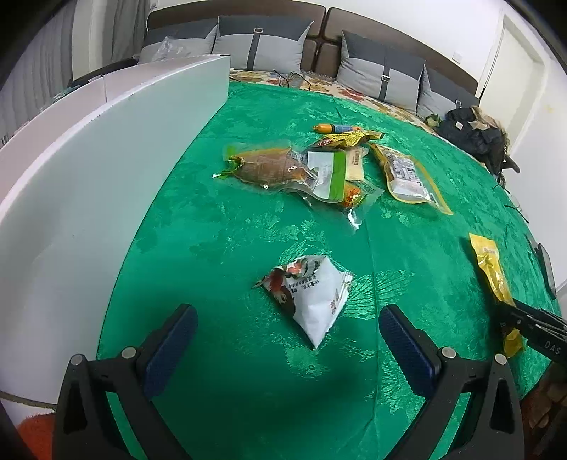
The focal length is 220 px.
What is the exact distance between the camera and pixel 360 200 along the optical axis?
0.179 metres

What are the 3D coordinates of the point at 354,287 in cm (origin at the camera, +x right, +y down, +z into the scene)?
(4.9, 3.1, 14.9)

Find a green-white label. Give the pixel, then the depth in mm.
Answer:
(328, 171), 189 mm

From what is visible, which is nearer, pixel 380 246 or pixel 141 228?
pixel 141 228

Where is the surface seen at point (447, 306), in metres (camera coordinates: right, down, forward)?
(0.143, 0.056, 0.150)

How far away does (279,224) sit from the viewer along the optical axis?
17.4 cm

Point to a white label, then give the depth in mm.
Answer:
(408, 173), 229 mm

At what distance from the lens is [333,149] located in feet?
0.665

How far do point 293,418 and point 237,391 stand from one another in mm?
35

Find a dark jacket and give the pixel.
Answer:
(471, 131)

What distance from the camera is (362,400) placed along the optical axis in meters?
0.101

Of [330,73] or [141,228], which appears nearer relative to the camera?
[141,228]

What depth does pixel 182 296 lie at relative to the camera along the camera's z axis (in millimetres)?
125

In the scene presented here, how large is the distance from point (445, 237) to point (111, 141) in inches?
12.52

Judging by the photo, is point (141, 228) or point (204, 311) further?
point (141, 228)

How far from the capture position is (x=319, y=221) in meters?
0.184

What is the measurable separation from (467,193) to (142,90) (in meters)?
0.498

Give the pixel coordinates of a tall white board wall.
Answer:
(106, 149)

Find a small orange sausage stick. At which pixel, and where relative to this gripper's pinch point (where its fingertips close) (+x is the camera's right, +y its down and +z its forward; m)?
(333,128), offset (0.073, -0.209, 0.164)

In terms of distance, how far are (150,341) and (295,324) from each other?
84 mm

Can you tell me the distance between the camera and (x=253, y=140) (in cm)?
25.6

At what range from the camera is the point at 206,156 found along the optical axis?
21.9 centimetres
